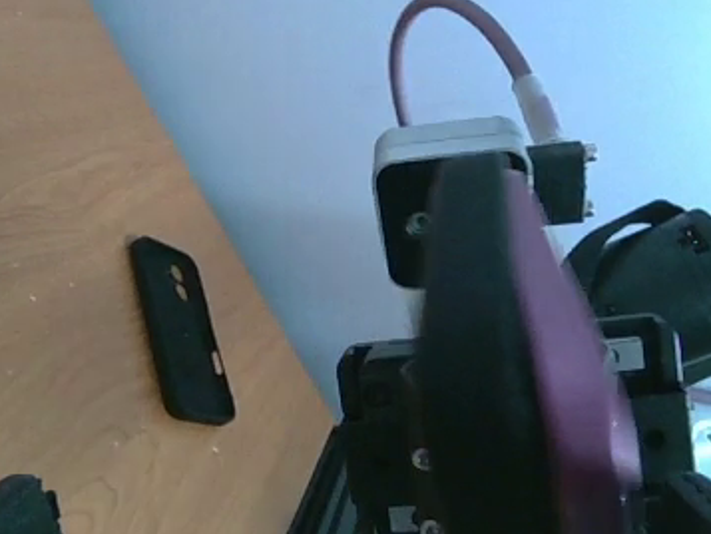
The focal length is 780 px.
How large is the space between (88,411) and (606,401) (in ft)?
1.45

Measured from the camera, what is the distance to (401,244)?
21.6cm

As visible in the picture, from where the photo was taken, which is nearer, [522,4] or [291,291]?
[522,4]

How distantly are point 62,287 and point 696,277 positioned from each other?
383 millimetres

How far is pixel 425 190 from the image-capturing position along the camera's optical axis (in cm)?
20.8

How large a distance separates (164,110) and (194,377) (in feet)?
1.09

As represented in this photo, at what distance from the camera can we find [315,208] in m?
0.80

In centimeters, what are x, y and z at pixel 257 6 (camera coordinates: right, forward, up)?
(-9.7, 76.0, 25.7)

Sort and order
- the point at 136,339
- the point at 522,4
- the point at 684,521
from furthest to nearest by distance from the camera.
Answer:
the point at 522,4
the point at 136,339
the point at 684,521

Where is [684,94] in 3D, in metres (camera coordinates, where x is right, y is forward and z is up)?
(0.303, 0.715, 0.159)

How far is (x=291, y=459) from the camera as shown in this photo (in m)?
0.69

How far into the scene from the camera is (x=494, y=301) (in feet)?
0.27

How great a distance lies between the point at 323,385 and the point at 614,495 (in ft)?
2.51

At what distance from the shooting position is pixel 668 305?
300 mm

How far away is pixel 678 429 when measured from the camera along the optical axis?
0.766ft

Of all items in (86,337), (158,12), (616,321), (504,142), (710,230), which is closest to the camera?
(504,142)

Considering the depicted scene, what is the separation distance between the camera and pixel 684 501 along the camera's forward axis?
8.6cm

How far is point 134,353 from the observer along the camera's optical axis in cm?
54.6

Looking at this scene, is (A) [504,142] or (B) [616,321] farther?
(B) [616,321]

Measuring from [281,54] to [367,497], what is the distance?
598mm

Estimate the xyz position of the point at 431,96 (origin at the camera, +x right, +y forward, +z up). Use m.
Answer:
(0.073, 0.756, 0.166)

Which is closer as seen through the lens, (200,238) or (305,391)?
(200,238)
